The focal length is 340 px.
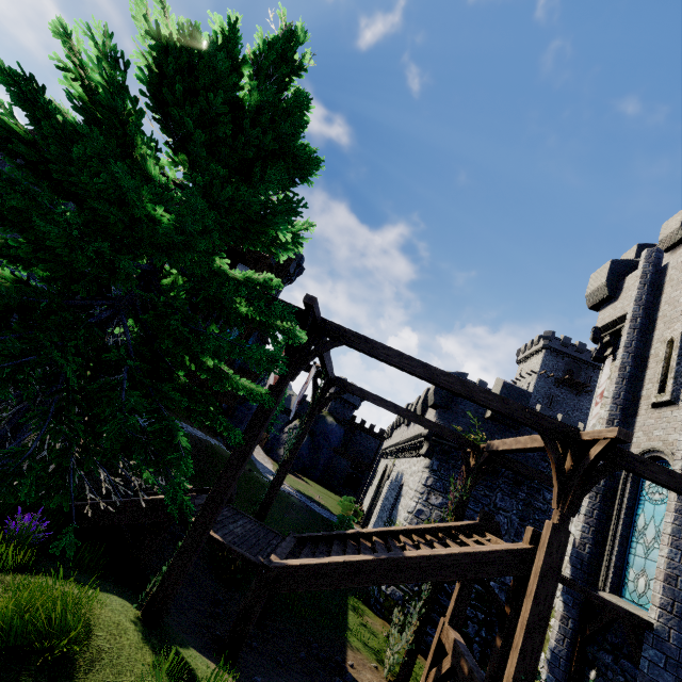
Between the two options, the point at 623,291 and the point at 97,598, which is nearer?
the point at 97,598

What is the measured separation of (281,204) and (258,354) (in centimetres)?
201

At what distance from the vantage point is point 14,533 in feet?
20.5

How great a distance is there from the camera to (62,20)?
11.2 feet

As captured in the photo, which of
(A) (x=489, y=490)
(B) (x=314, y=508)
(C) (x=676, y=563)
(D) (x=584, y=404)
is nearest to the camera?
(C) (x=676, y=563)

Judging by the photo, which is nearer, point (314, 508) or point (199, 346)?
point (199, 346)

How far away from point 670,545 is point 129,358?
11.1 meters

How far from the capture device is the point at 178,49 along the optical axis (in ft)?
13.3

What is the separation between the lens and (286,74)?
5.98m

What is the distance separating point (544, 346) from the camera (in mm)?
58000

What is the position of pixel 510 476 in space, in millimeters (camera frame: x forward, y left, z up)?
(15273, -7613, -6086)

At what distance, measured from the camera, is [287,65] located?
5973mm

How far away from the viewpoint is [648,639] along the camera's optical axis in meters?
6.95

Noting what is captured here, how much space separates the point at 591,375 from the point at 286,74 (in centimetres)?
6609

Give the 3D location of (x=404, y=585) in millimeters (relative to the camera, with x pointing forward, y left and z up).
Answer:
(15047, -2798, -10791)

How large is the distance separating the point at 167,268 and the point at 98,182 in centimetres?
274

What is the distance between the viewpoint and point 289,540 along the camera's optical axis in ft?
31.7

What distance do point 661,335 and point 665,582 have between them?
757cm

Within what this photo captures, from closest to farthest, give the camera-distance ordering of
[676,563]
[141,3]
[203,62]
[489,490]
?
[203,62]
[141,3]
[676,563]
[489,490]

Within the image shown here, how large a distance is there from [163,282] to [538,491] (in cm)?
1738

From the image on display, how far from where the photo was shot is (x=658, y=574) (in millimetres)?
7328

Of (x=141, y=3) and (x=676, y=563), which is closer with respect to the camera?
(x=141, y=3)

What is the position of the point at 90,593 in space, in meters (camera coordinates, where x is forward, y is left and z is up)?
(5.78, 4.25, -4.27)
